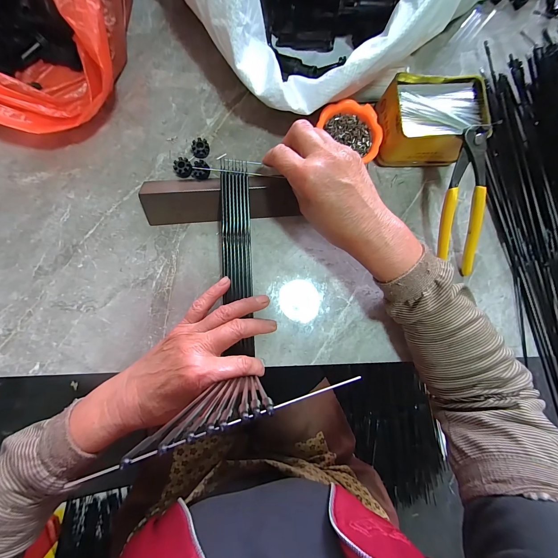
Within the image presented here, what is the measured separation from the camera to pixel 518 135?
0.348 meters

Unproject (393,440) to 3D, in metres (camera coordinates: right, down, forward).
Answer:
(0.431, 0.605, 1.016)

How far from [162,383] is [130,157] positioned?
0.246 meters

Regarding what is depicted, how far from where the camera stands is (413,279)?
24.6 centimetres

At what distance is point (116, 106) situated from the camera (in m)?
0.308

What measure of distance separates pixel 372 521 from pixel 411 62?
503 mm

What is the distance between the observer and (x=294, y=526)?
24.3 centimetres

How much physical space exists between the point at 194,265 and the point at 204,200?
7.3cm

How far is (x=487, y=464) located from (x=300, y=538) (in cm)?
16.7

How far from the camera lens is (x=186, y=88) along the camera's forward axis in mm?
319

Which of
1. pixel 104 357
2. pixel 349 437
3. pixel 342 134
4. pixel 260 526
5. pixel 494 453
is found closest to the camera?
pixel 494 453

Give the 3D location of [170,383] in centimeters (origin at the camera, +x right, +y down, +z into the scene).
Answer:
(-9.3, 9.0, 23.1)

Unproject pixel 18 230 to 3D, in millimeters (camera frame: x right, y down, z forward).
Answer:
(-273, -51, 283)

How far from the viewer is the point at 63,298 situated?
28.2 centimetres

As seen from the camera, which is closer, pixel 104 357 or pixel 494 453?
pixel 494 453

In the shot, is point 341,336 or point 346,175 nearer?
point 346,175

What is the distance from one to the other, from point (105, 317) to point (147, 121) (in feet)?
0.740

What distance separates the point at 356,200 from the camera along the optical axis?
0.782 ft

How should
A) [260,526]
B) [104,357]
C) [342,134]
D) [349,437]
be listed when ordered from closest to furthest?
[260,526], [104,357], [342,134], [349,437]

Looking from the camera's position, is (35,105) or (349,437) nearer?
(35,105)

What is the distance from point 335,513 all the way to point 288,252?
0.831 feet

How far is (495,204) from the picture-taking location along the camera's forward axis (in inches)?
13.93

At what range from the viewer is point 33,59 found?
297 millimetres
